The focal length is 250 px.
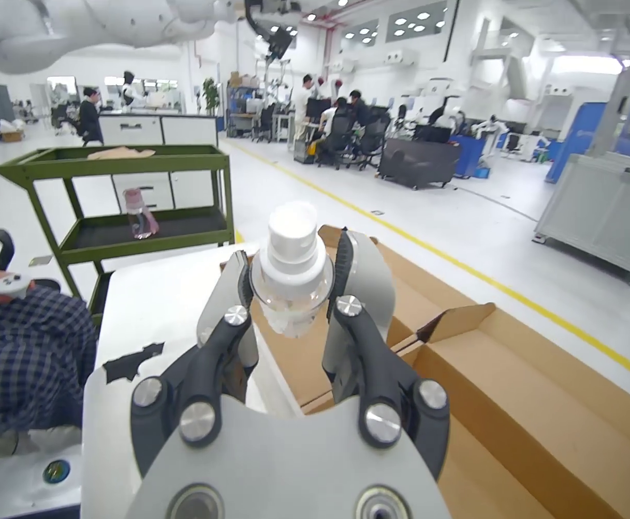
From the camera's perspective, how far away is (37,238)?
5.307 feet

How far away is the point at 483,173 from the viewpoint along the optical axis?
3.669m

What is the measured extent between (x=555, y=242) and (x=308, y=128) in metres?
3.372

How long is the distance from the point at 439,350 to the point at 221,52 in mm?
6535

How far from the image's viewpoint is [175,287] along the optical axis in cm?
52.0

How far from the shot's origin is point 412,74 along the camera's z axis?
4.460 m

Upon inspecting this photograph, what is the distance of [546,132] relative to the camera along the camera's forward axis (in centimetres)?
433.8

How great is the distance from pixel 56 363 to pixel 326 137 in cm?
379.1

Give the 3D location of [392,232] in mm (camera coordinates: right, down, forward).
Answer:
(623, -216, 2053)

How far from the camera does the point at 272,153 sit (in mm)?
4486

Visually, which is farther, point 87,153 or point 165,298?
point 87,153

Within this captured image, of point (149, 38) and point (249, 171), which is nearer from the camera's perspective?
point (149, 38)

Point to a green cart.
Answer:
(119,195)

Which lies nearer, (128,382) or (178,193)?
(128,382)

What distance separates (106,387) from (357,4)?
6.718 metres

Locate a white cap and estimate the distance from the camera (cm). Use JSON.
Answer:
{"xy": [291, 246], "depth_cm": 8.6}

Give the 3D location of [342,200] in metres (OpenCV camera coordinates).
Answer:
(0.279, -0.623, 2.618)

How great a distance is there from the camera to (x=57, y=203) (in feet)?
6.917

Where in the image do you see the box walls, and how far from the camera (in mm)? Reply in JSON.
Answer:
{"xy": [497, 383], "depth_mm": 329}

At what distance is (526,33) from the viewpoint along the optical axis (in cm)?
379.9
